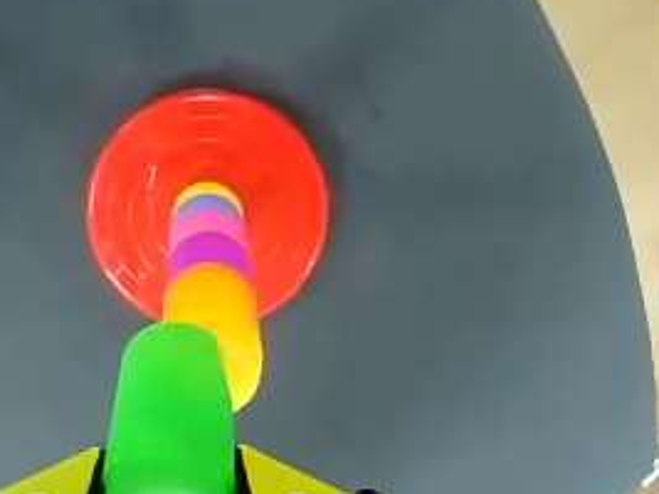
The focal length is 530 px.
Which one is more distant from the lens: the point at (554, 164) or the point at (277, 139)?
It's the point at (554, 164).
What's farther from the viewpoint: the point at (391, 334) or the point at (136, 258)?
Looks like the point at (391, 334).
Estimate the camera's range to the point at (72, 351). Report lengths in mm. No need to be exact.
About 373mm from the camera.
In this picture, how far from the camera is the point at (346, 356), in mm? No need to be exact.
Roughly 423mm.
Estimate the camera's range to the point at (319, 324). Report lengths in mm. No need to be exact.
About 411mm.
